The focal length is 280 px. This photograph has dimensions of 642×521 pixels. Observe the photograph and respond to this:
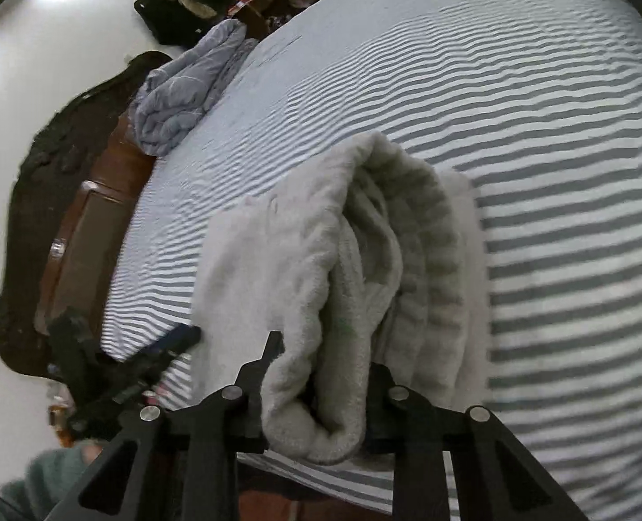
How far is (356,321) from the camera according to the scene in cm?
8.8

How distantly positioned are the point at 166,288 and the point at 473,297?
18.95 inches

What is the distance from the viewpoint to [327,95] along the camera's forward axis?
0.341 meters

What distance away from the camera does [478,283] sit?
14.5 centimetres

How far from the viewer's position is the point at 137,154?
118.8cm

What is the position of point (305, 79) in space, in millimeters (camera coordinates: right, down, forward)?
(-27, -330, 421)

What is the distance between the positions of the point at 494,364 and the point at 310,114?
0.363 m

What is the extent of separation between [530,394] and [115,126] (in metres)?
1.855

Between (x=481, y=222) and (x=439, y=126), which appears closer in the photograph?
(x=481, y=222)

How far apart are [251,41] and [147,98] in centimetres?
69.8

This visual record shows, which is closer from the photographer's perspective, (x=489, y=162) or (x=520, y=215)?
(x=520, y=215)

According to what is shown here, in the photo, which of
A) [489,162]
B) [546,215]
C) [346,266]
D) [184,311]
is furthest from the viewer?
[184,311]

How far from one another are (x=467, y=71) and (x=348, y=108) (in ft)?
0.489

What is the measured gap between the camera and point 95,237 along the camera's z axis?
985 millimetres

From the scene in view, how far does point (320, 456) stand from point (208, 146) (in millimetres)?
728

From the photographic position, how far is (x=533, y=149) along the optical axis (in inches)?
5.59

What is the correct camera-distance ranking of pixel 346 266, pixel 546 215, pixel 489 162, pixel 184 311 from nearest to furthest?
pixel 346 266 → pixel 546 215 → pixel 489 162 → pixel 184 311

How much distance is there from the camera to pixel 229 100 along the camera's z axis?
29.32 inches

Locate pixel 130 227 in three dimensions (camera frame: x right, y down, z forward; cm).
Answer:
(-92.9, -17.1, 110.3)

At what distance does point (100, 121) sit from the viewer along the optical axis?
1.058 meters

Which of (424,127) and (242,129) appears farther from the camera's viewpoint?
(242,129)

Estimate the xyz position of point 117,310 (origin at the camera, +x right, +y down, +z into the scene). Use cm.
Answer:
(-69.6, 16.4, 74.1)

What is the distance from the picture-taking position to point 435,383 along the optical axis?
0.123 metres
